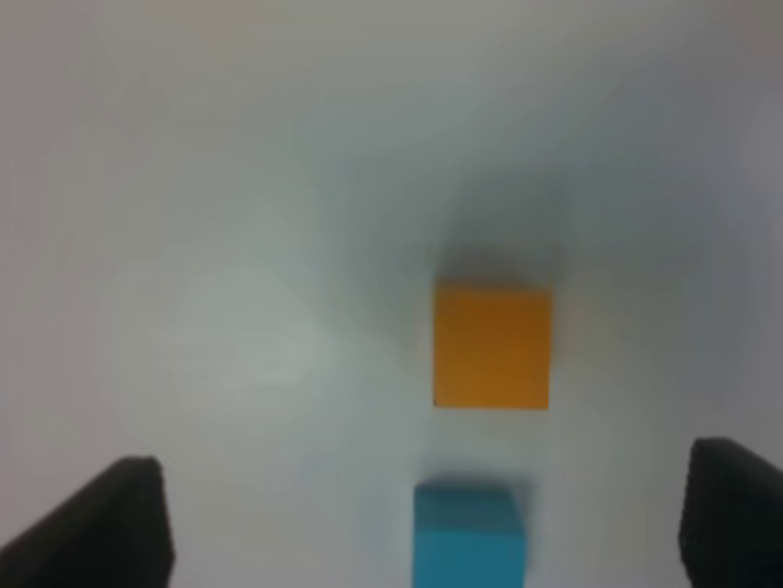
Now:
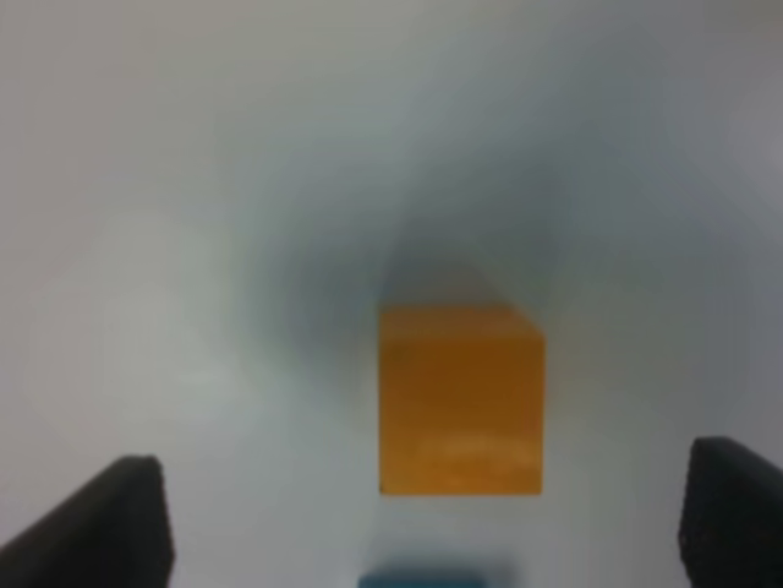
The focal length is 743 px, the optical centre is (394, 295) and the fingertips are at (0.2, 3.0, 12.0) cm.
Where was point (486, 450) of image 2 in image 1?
[509, 375]
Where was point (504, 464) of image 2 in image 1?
[522, 386]
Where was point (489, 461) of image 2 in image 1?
[511, 384]
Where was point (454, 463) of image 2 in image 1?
[486, 384]
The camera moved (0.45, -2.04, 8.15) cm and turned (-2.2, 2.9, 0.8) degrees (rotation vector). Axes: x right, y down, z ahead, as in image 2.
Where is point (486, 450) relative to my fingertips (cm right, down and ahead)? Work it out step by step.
In image 1: (509, 375)
Lens distortion: small
With the camera's turn undone = (509, 375) rotated by (2.2, -2.9, -0.8) degrees = (471, 344)
Shift in y = 344 - 450 = -106 px
Pixels from centre = 344 - 295 = 49 px
Depth = (focal length * move down - pixels from centre * move ahead) / shift = (743 * (-2.04) - 49 * 8.15) / (-106) = (-1515.72 - 399.35) / (-106) = -1915.07 / (-106) = 18.1 cm
Right of the camera = (x - centre x) * depth / focal length = (486 - 394) * 18.1 / 743 = 2.2 cm
Down from the camera = (y - centre y) * depth / focal length = (450 - 295) * 18.1 / 743 = 3.8 cm
From the fingertips = (right, down, depth) - fingertips = (2.2, 3.8, 18.1) - (0.2, 3.0, 12.0) = (2.0, 0.8, 6.1) cm
Between the fingers? no
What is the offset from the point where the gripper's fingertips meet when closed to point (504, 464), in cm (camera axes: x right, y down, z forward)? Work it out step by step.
In image 1: (522, 386)
Lens distortion: small
With the camera's turn undone = (522, 386) rotated by (2.2, -2.9, -0.8) degrees = (484, 355)
Shift in y = 355 - 464 = -109 px
Pixels from centre = 355 - 295 = 60 px
Depth = (focal length * move down - pixels from centre * move ahead) / shift = (743 * (-2.04) - 60 * 8.15) / (-109) = (-1515.72 - 489) / (-109) = -2004.72 / (-109) = 18.4 cm
Right of the camera = (x - centre x) * depth / focal length = (504 - 394) * 18.4 / 743 = 2.7 cm
Down from the camera = (y - centre y) * depth / focal length = (464 - 295) * 18.4 / 743 = 4.2 cm
From the fingertips = (right, down, depth) - fingertips = (2.7, 4.2, 18.4) - (0.2, 3.0, 12.0) = (2.5, 1.2, 6.4) cm
Between the fingers? no
